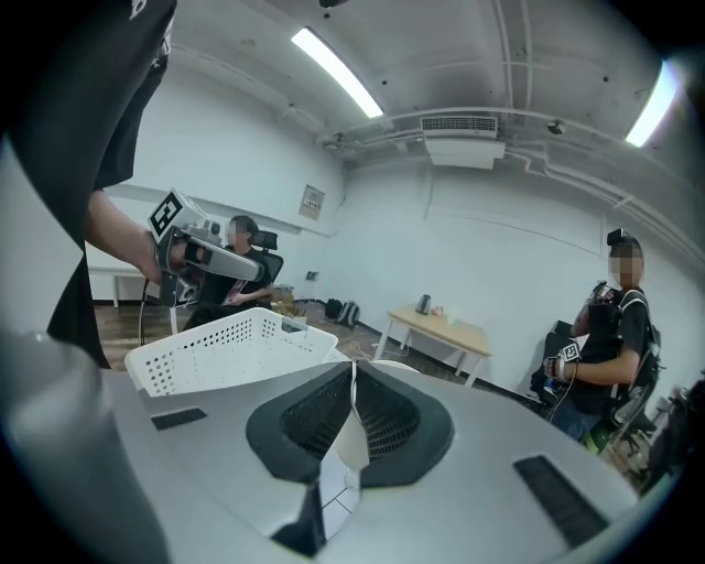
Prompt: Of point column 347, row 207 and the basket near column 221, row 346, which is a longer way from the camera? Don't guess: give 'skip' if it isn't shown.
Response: point column 347, row 207

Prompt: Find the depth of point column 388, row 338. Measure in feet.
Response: ~8.5 ft

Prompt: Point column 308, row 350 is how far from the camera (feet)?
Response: ~1.4 ft

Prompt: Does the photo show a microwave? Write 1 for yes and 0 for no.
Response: 0

